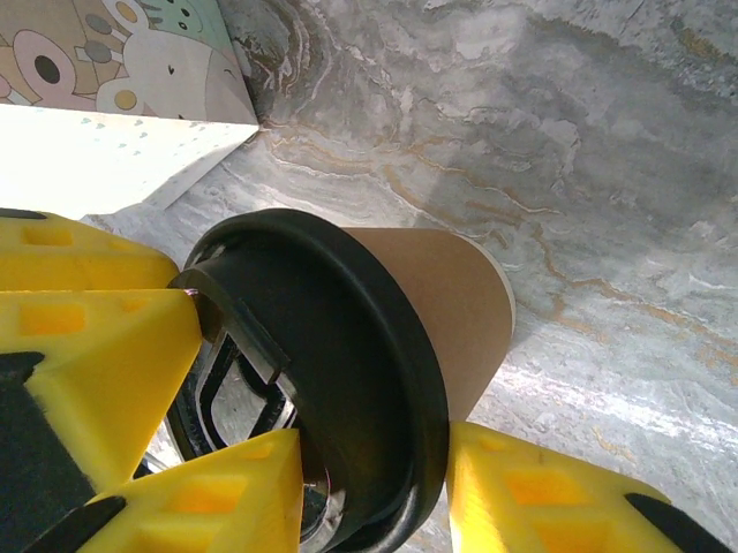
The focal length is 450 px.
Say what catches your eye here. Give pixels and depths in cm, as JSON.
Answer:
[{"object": "white bag", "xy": [115, 128], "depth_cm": 17.4}, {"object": "black lid", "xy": [346, 333], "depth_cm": 8.8}]

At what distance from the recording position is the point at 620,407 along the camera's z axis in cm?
15.2

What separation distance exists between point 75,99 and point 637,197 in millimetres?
190

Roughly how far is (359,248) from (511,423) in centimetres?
12.1

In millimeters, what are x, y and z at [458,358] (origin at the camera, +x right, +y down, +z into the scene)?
(22, 21, 115)

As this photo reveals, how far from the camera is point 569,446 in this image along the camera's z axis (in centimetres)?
16.5

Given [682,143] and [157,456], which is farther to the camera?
[157,456]

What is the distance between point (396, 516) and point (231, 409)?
0.047 meters

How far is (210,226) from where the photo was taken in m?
0.267

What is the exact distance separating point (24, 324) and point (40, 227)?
42 mm

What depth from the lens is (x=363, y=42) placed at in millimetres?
183

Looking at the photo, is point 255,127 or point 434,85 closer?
point 434,85

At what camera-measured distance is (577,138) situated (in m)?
0.144

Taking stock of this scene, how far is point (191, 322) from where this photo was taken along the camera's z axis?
10.2cm

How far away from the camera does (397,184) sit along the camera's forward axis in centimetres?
18.7

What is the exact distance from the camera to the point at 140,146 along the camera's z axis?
0.193 metres

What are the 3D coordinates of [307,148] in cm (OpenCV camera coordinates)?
(-3.0, -6.1, 21.1)

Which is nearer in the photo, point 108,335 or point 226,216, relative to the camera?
point 108,335
